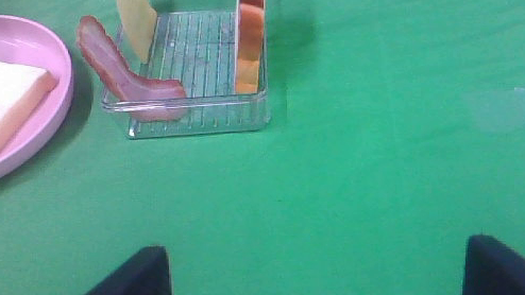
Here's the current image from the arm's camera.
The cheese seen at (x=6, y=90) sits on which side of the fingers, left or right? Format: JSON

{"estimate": "left"}

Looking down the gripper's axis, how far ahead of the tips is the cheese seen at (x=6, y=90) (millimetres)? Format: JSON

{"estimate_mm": 351}

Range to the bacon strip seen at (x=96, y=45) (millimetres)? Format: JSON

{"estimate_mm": 421}

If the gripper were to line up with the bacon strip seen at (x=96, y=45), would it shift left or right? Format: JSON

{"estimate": "left"}

